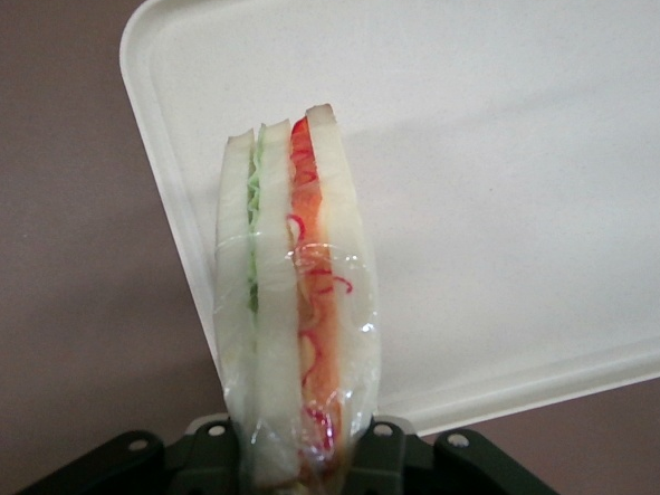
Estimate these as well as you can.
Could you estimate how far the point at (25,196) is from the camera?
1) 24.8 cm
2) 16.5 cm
1
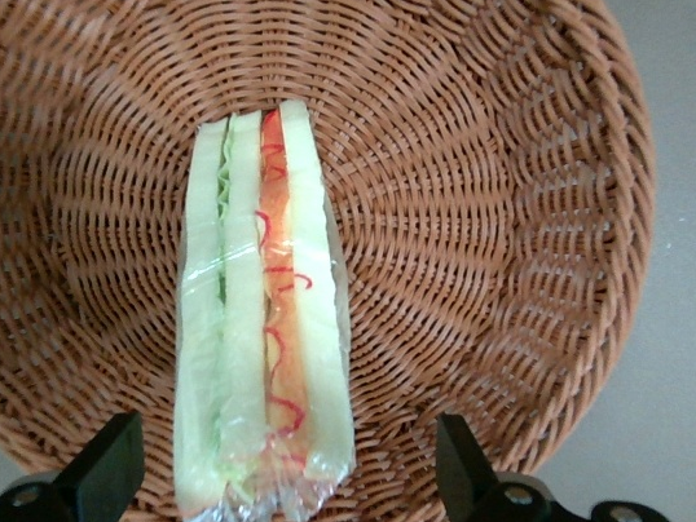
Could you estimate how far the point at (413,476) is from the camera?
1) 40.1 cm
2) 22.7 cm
2
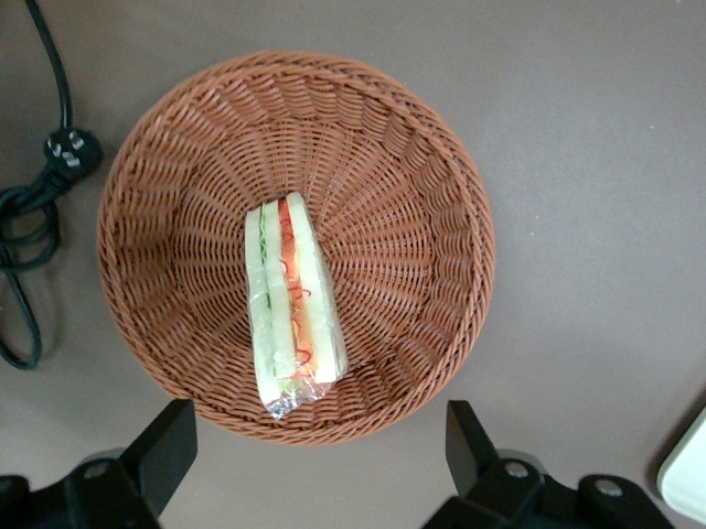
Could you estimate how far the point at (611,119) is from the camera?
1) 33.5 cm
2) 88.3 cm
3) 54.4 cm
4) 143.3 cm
1
